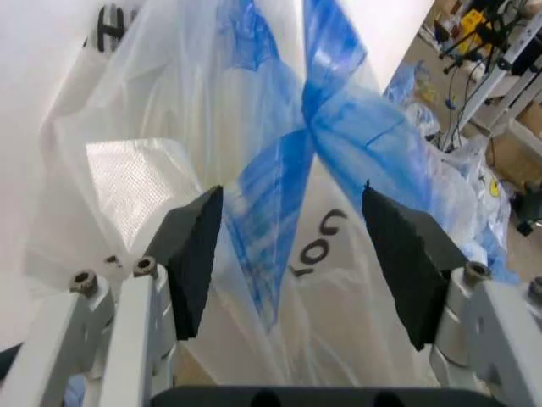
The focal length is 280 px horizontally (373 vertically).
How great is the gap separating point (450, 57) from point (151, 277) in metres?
3.124

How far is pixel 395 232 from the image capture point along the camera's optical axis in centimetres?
11.3

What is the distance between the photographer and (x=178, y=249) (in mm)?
91

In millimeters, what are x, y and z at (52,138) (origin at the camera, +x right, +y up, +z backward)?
(-204, 46, -252)

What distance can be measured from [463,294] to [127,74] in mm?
264

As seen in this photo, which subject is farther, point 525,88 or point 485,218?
point 525,88

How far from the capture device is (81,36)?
22.6 centimetres

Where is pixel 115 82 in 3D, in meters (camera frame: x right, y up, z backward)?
(-0.136, 0.080, -0.238)

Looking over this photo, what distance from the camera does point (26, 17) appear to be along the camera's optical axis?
0.202m

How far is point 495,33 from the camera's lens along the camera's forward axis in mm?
2165

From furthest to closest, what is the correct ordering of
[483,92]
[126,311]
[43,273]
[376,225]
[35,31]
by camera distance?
[483,92], [43,273], [35,31], [376,225], [126,311]

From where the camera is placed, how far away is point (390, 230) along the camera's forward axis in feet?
0.379

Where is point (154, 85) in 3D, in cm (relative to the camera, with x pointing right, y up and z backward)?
(-10.7, 8.3, -25.3)

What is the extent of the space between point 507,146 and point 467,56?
0.998 meters

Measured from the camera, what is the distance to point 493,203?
972 millimetres

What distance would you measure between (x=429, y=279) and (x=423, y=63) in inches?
101.33

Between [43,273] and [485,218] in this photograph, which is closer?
[43,273]

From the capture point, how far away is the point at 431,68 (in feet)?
7.237

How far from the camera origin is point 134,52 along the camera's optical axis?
23.5cm

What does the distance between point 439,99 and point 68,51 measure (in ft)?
7.497

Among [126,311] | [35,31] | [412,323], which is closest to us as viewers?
[126,311]

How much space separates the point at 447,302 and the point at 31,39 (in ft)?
0.977
